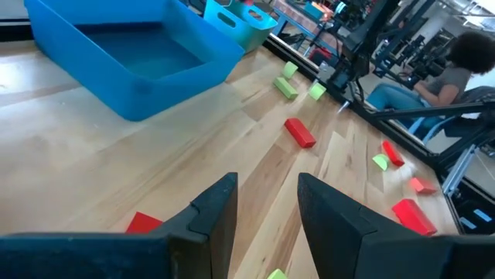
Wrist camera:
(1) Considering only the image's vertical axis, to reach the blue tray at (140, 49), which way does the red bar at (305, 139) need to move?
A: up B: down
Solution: A
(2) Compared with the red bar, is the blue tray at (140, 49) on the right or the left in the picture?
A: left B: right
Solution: A
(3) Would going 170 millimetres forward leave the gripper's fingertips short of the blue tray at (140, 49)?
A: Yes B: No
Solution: A
